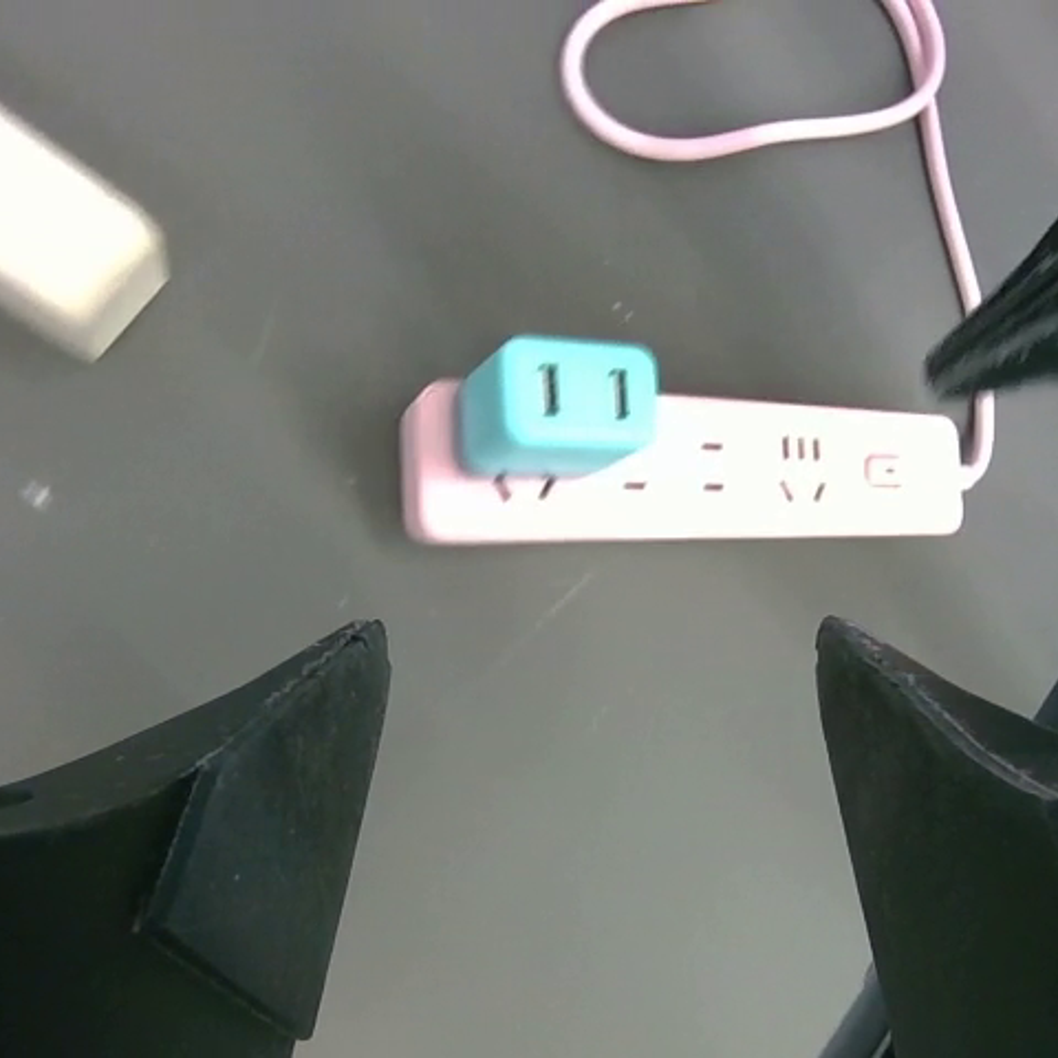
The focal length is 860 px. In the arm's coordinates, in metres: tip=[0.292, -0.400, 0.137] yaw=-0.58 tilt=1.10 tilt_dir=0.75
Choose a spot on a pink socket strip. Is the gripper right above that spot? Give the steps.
Pink socket strip: pixel (730, 468)
Spot straight below the gripper: (433, 657)
Offset right in the image ≈ 0.087 m
Offset up in the image ≈ 0.059 m
Image right, in the arm's axes = (cos(yaw), sin(yaw)) = (cos(-0.58), sin(-0.58)) = (0.836, -0.548)
Image up, in the arm's axes = (-sin(yaw), cos(yaw)) = (0.548, 0.836)
Move = offset right × image right + offset up × image up = 0.087 × (0.836, -0.548) + 0.059 × (0.548, 0.836) = (0.105, 0.002) m
New position = tip + move = (0.292, -0.400) + (0.105, 0.002) = (0.397, -0.398) m
Distance to move = √(0.105² + 0.002²) = 0.105 m
Lined up (within 0.02 m)? 0.105 ≥ 0.02, so no
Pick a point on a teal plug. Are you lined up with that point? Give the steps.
Teal plug: pixel (554, 406)
Spot straight below the gripper: (433, 657)
Offset right in the image ≈ 0.009 m
Offset up in the image ≈ 0.056 m
Image right, in the arm's axes = (cos(yaw), sin(yaw)) = (cos(-0.58), sin(-0.58)) = (0.836, -0.548)
Image up, in the arm's axes = (-sin(yaw), cos(yaw)) = (0.548, 0.836)
Move = offset right × image right + offset up × image up = 0.009 × (0.836, -0.548) + 0.056 × (0.548, 0.836) = (0.038, 0.042) m
New position = tip + move = (0.292, -0.400) + (0.038, 0.042) = (0.330, -0.358) m
Distance to move = √(0.038² + 0.042²) = 0.057 m
Lined up (within 0.02 m)? 0.057 ≥ 0.02, so no
